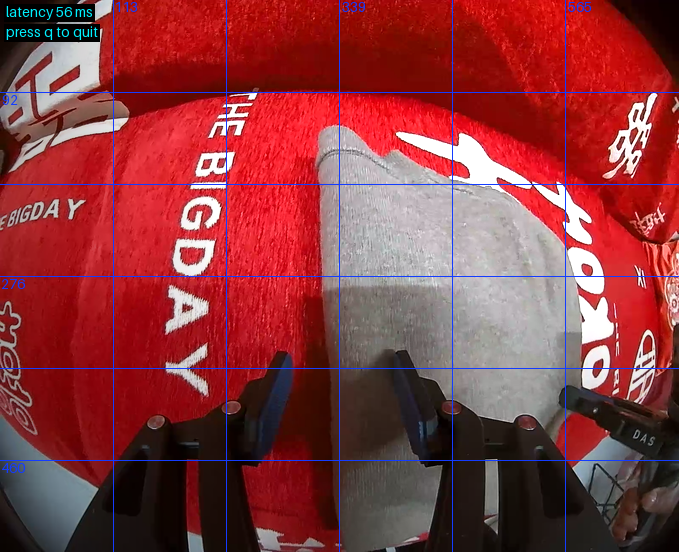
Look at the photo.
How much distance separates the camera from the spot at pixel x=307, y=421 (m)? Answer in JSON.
{"result_m": 0.143}
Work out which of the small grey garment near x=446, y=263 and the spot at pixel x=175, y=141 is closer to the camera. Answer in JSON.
{"result": "small grey garment near x=446, y=263"}
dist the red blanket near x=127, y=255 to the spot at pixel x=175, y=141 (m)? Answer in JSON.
{"result_m": 0.117}
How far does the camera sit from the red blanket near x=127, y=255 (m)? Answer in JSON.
{"result_m": 0.156}
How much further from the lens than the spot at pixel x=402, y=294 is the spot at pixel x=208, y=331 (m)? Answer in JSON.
{"result_m": 0.021}
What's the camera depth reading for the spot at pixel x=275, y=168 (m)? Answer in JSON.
{"result_m": 0.187}
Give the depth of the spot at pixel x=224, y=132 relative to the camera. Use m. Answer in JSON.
{"result_m": 0.189}
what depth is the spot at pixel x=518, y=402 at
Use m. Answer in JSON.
{"result_m": 0.129}
